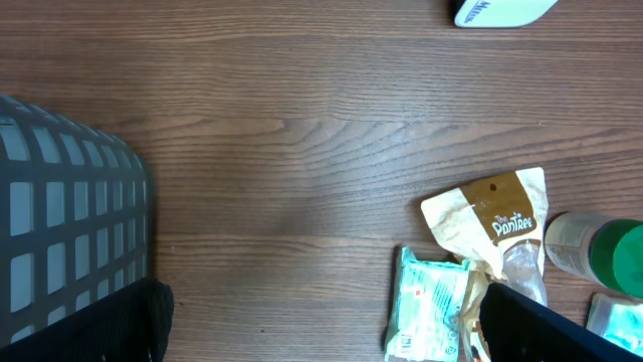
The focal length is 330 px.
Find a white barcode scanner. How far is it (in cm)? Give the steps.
Location: (469, 14)
Edges: (456, 14), (543, 14)
Size in the image = 543 − 456 = 87 px
True size ≈ 8.5 cm
Distance from the camera = focal length × true size ÷ size in the image = 330 × 8.5 ÷ 87 = 32.2 cm
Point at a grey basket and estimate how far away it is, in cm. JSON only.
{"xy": [76, 187], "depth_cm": 19.7}
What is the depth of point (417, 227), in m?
0.352
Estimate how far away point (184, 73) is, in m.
0.340
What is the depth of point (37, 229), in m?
0.166
